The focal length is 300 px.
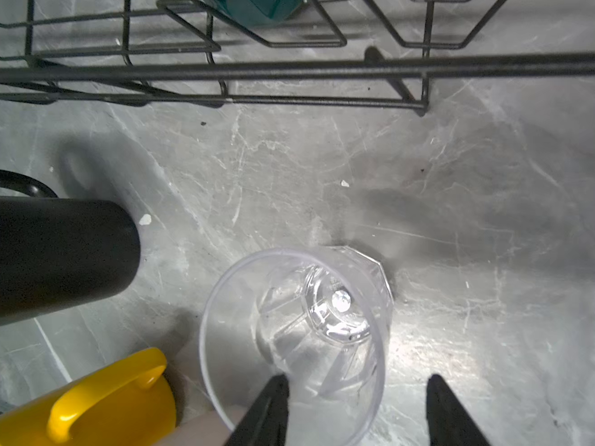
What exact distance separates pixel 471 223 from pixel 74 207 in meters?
0.28

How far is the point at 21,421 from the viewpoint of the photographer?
0.684 ft

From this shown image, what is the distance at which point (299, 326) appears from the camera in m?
0.21

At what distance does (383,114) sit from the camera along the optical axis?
192 mm

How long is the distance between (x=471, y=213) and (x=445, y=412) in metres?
0.13

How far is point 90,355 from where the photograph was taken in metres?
0.32

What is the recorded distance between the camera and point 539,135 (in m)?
0.15

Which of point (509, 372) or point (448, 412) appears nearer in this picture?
point (448, 412)

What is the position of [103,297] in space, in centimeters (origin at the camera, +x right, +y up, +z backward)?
(-15.5, -5.8, -28.7)

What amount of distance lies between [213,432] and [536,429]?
7.85 inches

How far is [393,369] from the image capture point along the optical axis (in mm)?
195

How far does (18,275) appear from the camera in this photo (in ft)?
0.71

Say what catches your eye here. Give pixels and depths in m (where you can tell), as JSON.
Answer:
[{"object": "grey veined table", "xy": [557, 236], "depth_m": 0.150}, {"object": "matte black mug", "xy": [18, 261], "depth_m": 0.217}, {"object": "clear glass", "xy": [298, 313]}, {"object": "glossy yellow mug", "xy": [54, 439], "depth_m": 0.201}, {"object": "dish rack", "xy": [323, 67]}]

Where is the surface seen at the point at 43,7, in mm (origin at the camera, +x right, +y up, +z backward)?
(-228, 186, -326)

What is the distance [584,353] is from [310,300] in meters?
0.17

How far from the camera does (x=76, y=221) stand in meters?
0.25

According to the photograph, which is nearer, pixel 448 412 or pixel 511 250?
pixel 448 412

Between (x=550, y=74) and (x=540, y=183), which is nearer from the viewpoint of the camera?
(x=550, y=74)
